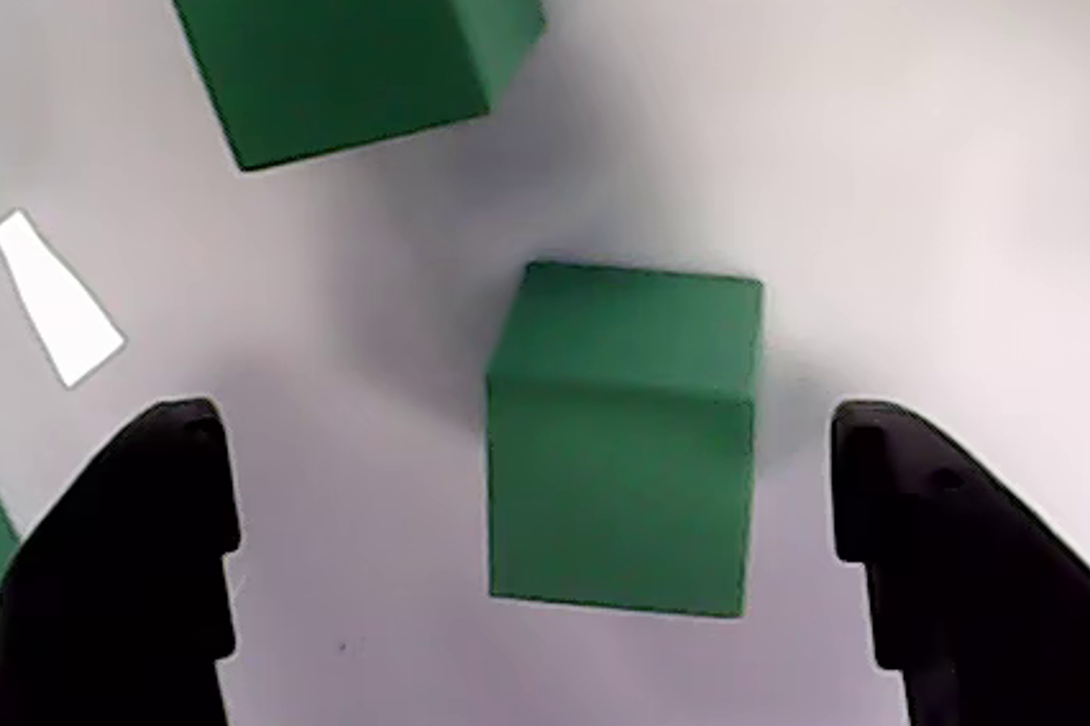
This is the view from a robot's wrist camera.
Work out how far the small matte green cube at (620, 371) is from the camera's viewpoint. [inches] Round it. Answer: 4 inches
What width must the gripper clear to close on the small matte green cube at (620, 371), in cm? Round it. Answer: 2 centimetres
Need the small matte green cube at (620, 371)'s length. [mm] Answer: 28 millimetres
